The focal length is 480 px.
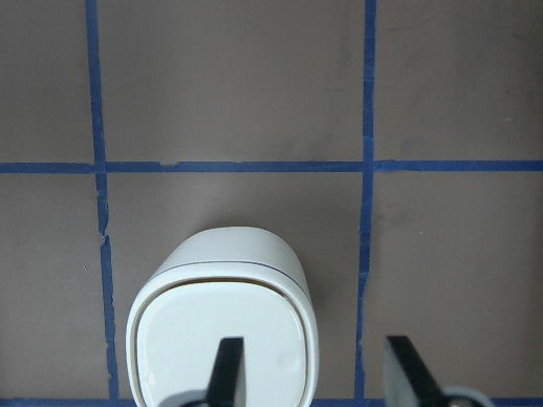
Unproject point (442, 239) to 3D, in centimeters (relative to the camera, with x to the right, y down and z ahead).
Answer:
(16.1, 3.4, 45.2)

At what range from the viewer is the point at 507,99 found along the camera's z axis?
1.384 ft

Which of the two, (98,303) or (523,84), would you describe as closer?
(523,84)

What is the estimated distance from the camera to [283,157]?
1.437 feet

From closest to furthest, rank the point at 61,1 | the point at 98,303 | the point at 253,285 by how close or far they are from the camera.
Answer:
the point at 253,285, the point at 61,1, the point at 98,303

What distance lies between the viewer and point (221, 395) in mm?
122

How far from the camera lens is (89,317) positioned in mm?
476

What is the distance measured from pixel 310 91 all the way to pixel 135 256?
0.223 meters

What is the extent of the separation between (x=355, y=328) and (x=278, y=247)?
0.137m

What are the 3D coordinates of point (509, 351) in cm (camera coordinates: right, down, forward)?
(23.4, 14.6, 47.6)

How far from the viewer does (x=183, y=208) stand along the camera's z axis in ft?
1.477

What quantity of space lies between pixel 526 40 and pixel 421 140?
0.403ft

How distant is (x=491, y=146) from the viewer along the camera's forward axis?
432mm

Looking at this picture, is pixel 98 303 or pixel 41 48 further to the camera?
pixel 98 303

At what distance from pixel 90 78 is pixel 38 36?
0.055 m

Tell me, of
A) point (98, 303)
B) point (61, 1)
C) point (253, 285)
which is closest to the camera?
point (253, 285)

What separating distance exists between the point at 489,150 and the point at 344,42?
16.3cm

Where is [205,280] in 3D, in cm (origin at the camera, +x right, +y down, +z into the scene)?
(-4.3, 5.0, 32.0)

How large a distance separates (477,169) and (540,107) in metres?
0.076

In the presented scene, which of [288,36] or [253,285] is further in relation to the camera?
[288,36]

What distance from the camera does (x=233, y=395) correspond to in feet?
0.403

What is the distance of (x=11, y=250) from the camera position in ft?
1.515

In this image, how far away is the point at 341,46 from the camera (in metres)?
0.415
